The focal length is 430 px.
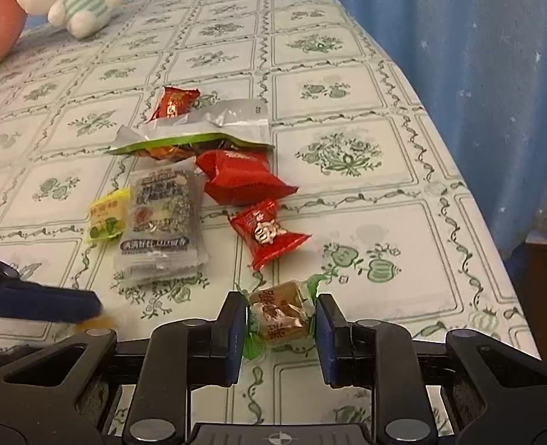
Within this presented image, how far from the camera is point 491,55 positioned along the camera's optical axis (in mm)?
704

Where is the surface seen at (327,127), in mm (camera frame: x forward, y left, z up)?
(296, -37, 65)

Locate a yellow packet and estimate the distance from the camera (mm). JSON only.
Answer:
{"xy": [107, 214], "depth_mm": 246}

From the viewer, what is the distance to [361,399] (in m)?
0.160

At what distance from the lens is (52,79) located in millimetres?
443

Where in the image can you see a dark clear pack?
(164, 219)

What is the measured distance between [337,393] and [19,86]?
50.1 centimetres

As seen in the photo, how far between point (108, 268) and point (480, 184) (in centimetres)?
90.4

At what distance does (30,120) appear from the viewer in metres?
0.378

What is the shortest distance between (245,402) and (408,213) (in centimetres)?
12.9

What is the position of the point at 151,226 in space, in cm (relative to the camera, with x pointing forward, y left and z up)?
(22.0, 6.3, -0.3)

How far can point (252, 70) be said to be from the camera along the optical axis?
14.71 inches

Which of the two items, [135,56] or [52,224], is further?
[135,56]

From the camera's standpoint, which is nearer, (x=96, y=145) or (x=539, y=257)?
(x=96, y=145)

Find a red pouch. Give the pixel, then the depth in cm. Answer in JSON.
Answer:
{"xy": [243, 176], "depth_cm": 22.9}

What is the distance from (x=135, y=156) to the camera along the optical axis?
0.307m

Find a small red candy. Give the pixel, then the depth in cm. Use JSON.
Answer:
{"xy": [266, 231], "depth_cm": 20.8}

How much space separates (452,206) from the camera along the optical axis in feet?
0.737

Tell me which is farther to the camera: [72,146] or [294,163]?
[72,146]

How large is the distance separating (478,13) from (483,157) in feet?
1.062

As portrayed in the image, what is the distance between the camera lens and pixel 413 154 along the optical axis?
0.262m
